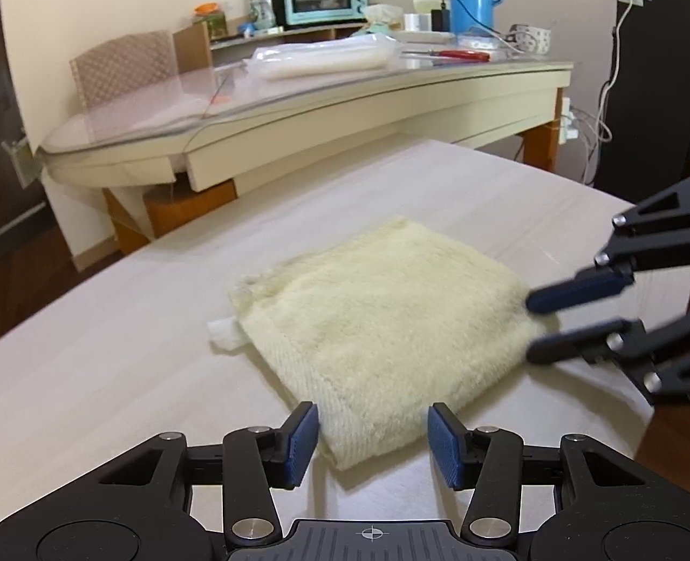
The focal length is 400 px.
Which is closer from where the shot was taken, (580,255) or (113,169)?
(580,255)

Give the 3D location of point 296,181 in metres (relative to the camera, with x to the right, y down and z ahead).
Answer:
(-0.051, -0.104, 0.414)

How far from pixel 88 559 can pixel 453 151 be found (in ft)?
1.55

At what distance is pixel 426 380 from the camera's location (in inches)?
6.79

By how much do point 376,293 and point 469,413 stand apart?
88 millimetres

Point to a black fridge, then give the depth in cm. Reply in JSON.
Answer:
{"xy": [662, 82], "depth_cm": 67.3}

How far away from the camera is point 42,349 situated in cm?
24.3

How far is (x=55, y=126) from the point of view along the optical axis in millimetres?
1256

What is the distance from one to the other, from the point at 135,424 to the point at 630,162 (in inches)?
45.64

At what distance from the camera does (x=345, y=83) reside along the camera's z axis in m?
0.41

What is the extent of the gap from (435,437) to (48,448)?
0.700 feet

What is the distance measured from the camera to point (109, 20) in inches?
46.42

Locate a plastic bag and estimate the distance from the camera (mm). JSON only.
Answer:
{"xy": [315, 60], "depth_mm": 456}

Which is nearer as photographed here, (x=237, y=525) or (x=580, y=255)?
(x=237, y=525)

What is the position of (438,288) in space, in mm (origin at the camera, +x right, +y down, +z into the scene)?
(53, 4, 224)

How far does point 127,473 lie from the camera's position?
0.236 feet

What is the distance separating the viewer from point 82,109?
1.29 metres

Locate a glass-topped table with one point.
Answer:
[315,108]

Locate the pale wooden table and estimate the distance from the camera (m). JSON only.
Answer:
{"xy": [100, 367], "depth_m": 0.222}

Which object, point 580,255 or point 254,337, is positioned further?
point 580,255

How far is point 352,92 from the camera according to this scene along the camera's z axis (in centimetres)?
41.7

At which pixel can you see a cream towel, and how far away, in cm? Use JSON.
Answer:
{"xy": [386, 325], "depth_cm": 20.6}
